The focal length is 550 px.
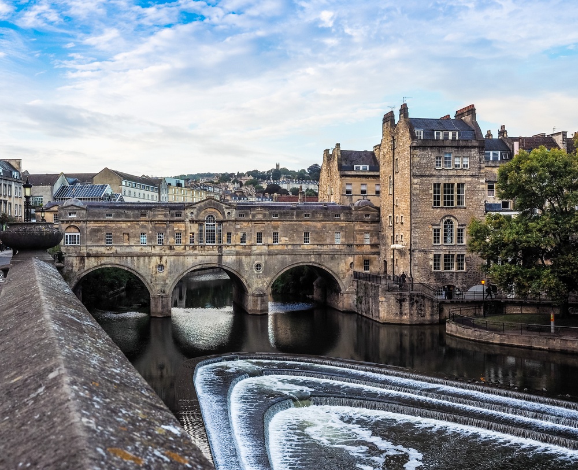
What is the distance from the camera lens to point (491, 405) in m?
22.9

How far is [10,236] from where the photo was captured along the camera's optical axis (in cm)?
1234

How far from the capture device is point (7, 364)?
4789 millimetres

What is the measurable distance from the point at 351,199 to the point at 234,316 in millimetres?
19370

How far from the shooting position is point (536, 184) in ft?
119

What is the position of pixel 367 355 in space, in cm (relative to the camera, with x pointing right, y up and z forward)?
(480, -737, 3359)

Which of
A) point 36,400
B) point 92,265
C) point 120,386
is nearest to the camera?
point 36,400

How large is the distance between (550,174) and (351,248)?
1818 cm

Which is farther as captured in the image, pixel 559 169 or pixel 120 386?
pixel 559 169

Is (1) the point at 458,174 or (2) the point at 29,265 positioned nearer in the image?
(2) the point at 29,265

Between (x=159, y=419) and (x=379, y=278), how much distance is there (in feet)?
141

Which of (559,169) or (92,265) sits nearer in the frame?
(559,169)

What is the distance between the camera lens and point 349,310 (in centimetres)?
4841

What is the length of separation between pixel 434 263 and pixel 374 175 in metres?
17.1

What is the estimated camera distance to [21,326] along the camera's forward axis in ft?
19.2

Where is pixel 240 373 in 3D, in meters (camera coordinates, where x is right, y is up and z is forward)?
(-2.48, -7.05, 27.86)

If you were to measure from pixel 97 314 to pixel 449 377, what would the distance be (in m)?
30.9

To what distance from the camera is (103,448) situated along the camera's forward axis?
3072 mm

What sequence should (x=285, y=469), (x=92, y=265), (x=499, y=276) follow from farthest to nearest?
(x=92, y=265) → (x=499, y=276) → (x=285, y=469)

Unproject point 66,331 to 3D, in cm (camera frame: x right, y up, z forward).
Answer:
(-224, -97, 552)

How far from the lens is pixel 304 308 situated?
2026 inches

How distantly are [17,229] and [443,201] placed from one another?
123 feet

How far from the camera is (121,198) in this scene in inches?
3137
